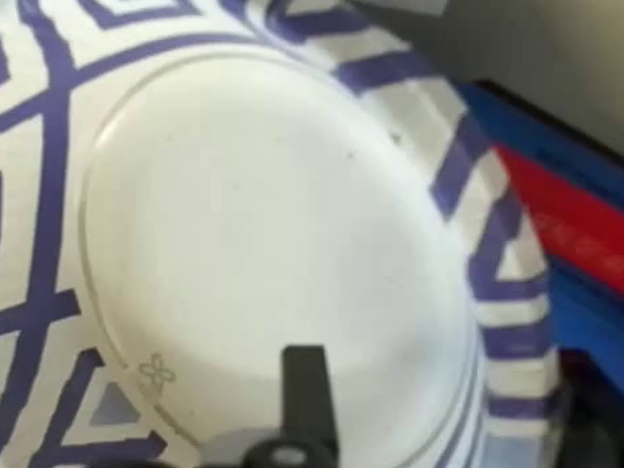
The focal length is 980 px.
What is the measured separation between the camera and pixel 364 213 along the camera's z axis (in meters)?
0.20

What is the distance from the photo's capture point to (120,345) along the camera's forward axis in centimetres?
21.9

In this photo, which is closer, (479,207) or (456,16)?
(479,207)

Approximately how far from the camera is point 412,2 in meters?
0.21

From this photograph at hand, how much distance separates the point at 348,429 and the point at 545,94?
0.284ft

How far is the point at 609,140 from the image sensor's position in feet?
0.73

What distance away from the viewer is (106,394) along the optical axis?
8.51 inches

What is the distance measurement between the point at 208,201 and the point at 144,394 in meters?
0.05

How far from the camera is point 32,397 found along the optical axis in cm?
20.8

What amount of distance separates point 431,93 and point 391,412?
0.253 feet

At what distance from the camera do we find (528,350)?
0.14m

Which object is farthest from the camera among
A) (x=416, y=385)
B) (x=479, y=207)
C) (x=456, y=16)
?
(x=456, y=16)

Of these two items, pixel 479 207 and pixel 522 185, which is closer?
pixel 479 207

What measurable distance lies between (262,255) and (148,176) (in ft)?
0.10

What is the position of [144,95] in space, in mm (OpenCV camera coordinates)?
(-33, -27, 194)

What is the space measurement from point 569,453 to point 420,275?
0.05 meters

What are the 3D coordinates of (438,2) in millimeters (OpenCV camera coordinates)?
(26, -48, 211)

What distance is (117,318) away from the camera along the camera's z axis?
21.9 cm

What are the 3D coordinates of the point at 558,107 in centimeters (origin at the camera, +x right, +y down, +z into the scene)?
(5.4, -2.7, 22.4)

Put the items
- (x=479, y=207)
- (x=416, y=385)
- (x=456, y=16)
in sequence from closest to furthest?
(x=479, y=207), (x=416, y=385), (x=456, y=16)

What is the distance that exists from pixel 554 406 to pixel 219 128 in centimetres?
8.8

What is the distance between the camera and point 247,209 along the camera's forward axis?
0.21 metres
